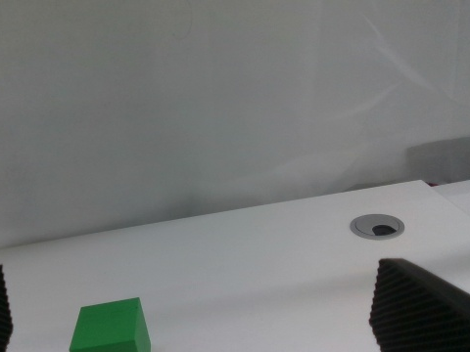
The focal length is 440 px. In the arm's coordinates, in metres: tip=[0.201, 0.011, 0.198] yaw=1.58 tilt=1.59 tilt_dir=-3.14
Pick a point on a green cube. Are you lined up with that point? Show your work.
Green cube: pixel (112, 330)
Spot straight below the gripper: below the image
Gap right in the image ≈ -0.075 m
Gap up in the image ≈ 0.171 m
Image right, in the arm's axes = (cos(yaw), sin(yaw)) = (cos(1.58), sin(1.58)) = (-0.009, 1.000)
Image up, in the arm's axes = (-sin(yaw), cos(yaw)) = (-1.000, -0.009)
Move = gap right · image right + gap up · image up = -0.075 · (-0.009, 1.000) + 0.171 · (-1.000, -0.009) = (-0.170, -0.077) m
Goal = tip + move = (0.201, 0.011) + (-0.170, -0.077) = (0.031, -0.066) m
Distance to move = √((-0.170)² + (-0.077)²) = 0.187 m
Lined up (within 0.02 m)? 0.187 ≥ 0.02, so no
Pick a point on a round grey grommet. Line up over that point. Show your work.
Round grey grommet: pixel (375, 226)
Spot straight below the gripper: below the image
Gap right in the image ≈ 0.192 m
Gap up in the image ≈ 0.359 m
Image right, in the arm's axes = (cos(yaw), sin(yaw)) = (cos(1.58), sin(1.58)) = (-0.009, 1.000)
Image up, in the arm's axes = (-sin(yaw), cos(yaw)) = (-1.000, -0.009)
Move = gap right · image right + gap up · image up = 0.192 · (-0.009, 1.000) + 0.359 · (-1.000, -0.009) = (-0.361, 0.189) m
Goal = tip + move = (0.201, 0.011) + (-0.361, 0.189) = (-0.160, 0.200) m
Distance to move = √((-0.361)² + 0.189²) = 0.407 m
Lined up already (within 0.02 m)? 0.407 ≥ 0.02, so no
